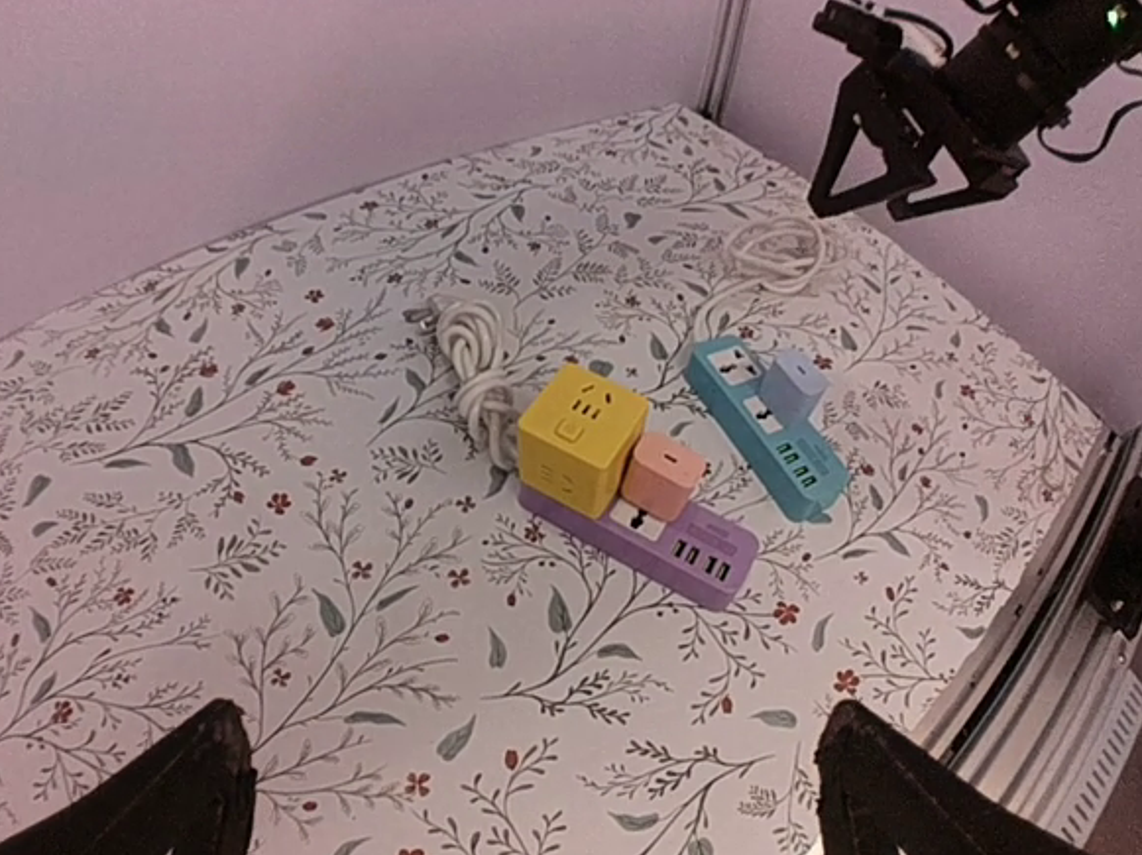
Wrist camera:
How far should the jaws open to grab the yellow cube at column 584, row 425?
about 6.5 centimetres
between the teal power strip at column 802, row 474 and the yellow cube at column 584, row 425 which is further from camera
the teal power strip
